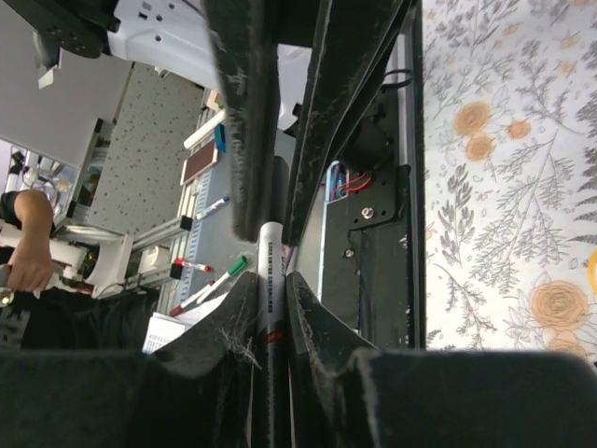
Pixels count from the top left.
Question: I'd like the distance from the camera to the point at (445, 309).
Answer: Around 39.7 cm.

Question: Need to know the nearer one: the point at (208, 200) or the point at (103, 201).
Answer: The point at (208, 200).

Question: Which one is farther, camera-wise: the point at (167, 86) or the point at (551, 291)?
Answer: The point at (167, 86).

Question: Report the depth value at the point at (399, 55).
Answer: Around 56.4 cm.

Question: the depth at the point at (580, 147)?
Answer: Around 36.2 cm.

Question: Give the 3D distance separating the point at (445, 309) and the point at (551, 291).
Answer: Around 9.1 cm.

